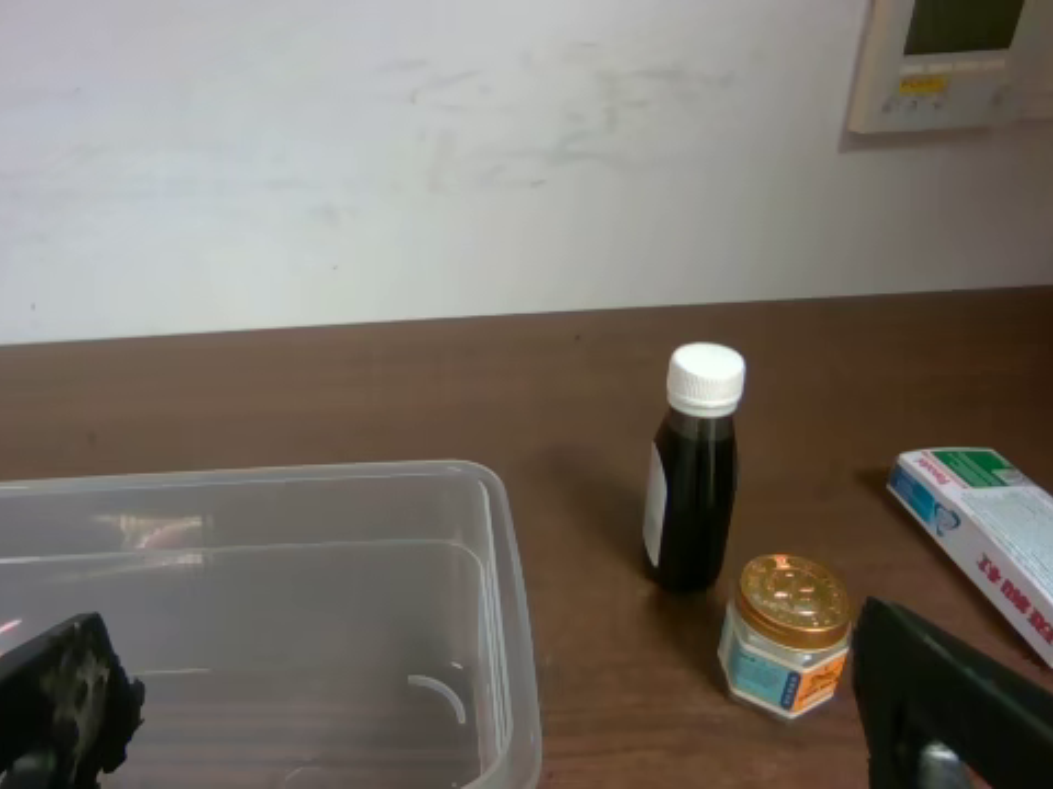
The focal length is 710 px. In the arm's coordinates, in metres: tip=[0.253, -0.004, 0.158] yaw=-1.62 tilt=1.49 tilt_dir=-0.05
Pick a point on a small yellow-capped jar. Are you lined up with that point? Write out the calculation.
Small yellow-capped jar: at (790, 603)
Going straight down, the gripper lands: below the image
Error right in the image ≈ 0.118 m
Error up in the image ≈ 0.124 m
Image right, in the arm's axes = (cos(yaw), sin(yaw)) = (cos(-1.62), sin(-1.62)) = (-0.049, -0.999)
Image up, in the arm's axes = (-sin(yaw), cos(yaw)) = (0.999, -0.049)
Move = error right * image right + error up * image up = 0.118 * (-0.049, -0.999) + 0.124 * (0.999, -0.049) = (0.118, -0.124) m
Goal = tip + move = (0.253, -0.004) + (0.118, -0.124) = (0.371, -0.128) m
Distance to move = sqrt(0.118^2 + (-0.124)^2) = 0.171 m
Lined up (within 0.02 m)? 0.171 >= 0.02, so no
